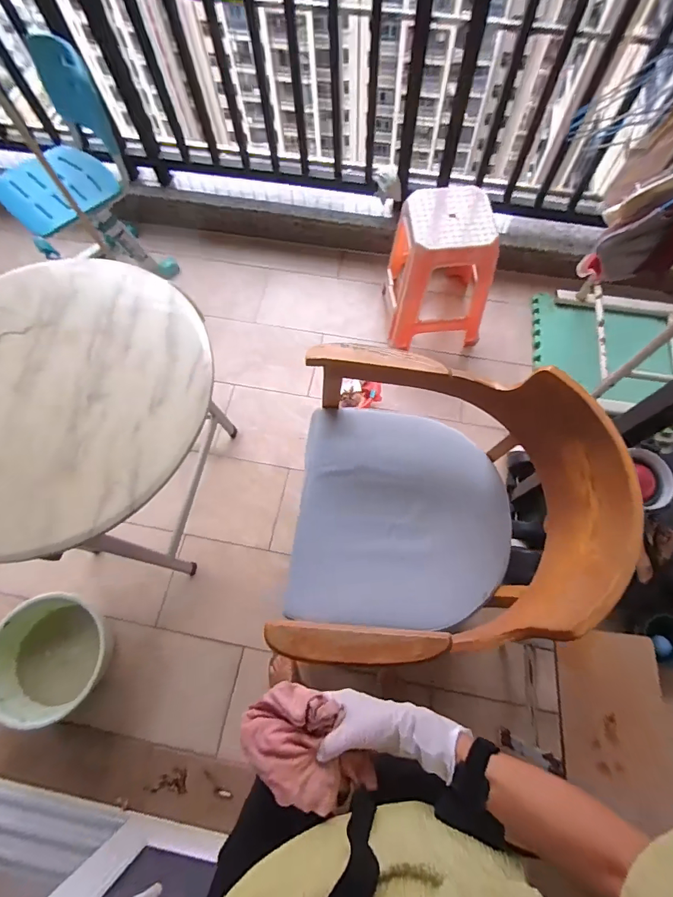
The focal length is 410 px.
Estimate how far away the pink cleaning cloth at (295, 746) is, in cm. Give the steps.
Opposite edges: (268, 690), (339, 808)
Physical size ~ 16.3 cm
Apparent size = sqrt((339 - 268)**2 + (808 - 690)**2) = 138 px
Distance = focal length * physical size / apparent size = 410 * 16.3 / 138 = 48.4 cm
